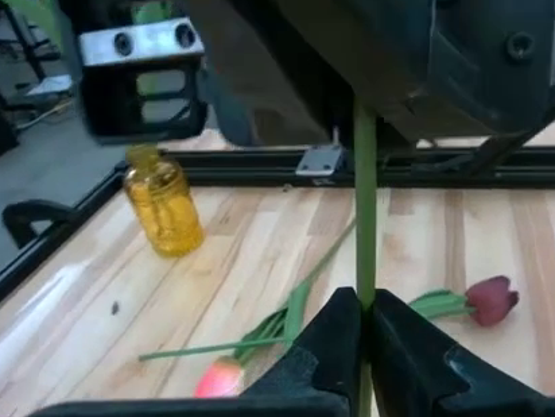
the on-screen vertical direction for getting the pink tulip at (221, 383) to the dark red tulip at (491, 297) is up
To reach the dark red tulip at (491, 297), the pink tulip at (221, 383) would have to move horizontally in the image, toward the right.
